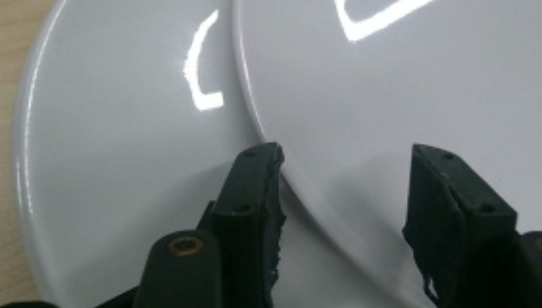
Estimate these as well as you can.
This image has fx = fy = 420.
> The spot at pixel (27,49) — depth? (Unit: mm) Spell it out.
one hundred sixteen millimetres
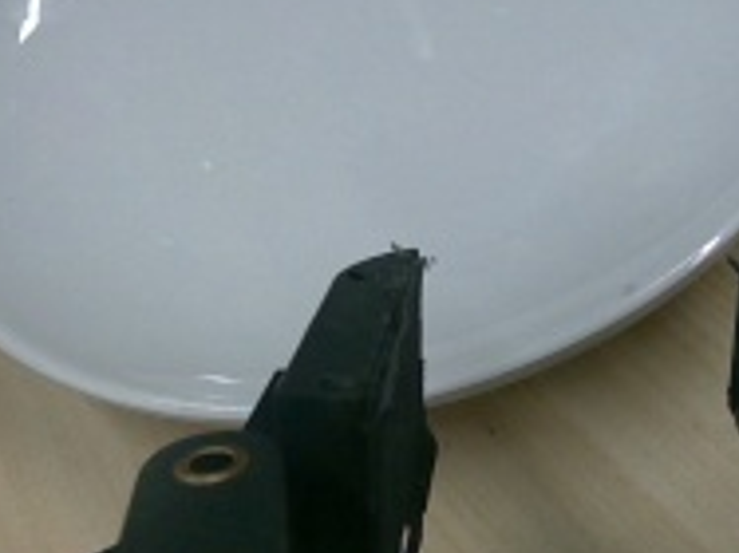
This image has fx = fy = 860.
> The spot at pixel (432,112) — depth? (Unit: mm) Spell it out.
one hundred ninety-one millimetres
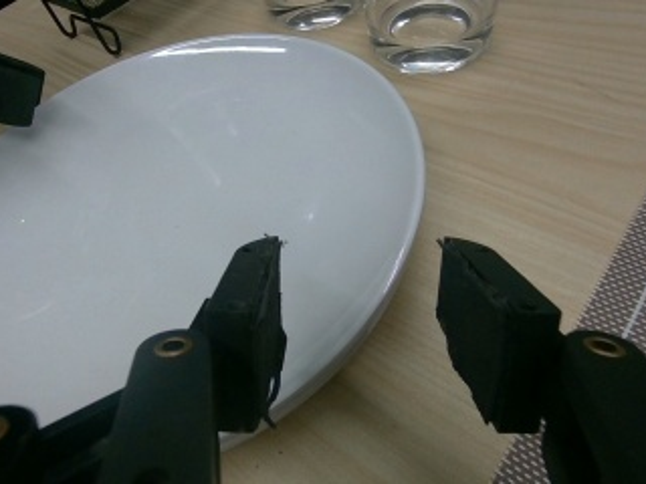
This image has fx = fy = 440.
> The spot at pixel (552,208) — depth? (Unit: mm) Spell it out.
one hundred sixty-five millimetres
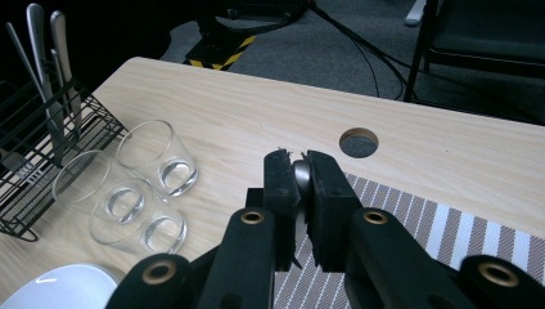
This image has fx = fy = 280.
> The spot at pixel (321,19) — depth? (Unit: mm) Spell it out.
one thousand six hundred sixty-nine millimetres
